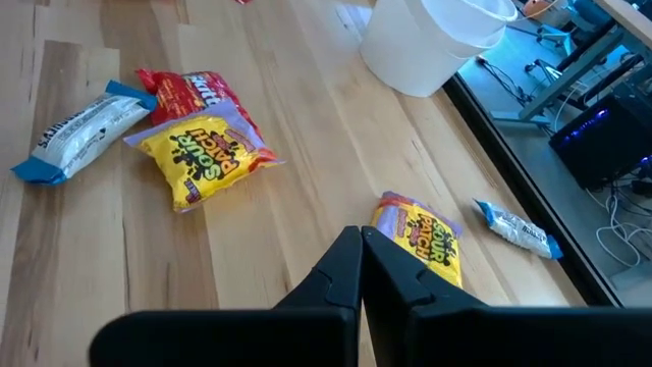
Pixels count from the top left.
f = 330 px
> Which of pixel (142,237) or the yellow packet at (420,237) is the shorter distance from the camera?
pixel (142,237)
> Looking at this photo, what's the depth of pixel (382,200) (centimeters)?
roughly 26.7 cm
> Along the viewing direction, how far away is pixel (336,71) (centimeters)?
roughly 35.8 cm
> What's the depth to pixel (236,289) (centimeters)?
roughly 18.8 cm
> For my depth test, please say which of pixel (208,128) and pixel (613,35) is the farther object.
pixel (613,35)
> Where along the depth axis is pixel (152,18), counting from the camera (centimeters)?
roughly 28.8 cm
